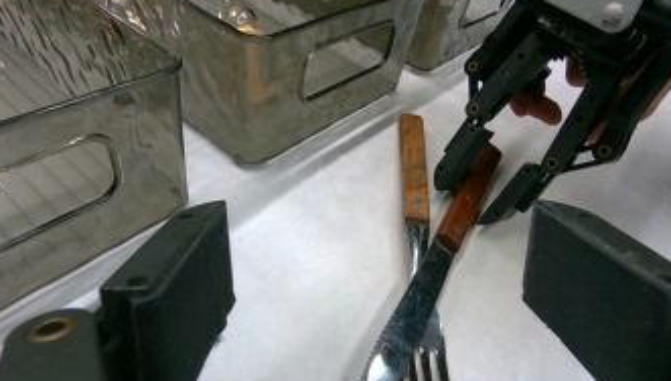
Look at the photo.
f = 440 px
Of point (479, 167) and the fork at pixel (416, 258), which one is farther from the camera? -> It's point (479, 167).
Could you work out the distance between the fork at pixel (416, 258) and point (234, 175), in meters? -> Close to 0.105 m.
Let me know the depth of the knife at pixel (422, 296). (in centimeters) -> Somewhere near 19.0 cm.
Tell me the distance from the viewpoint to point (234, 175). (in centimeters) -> Approximately 23.6 cm.
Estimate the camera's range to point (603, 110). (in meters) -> Close to 0.196 m.
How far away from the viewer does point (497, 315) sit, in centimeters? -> Roughly 19.7 cm from the viewpoint.
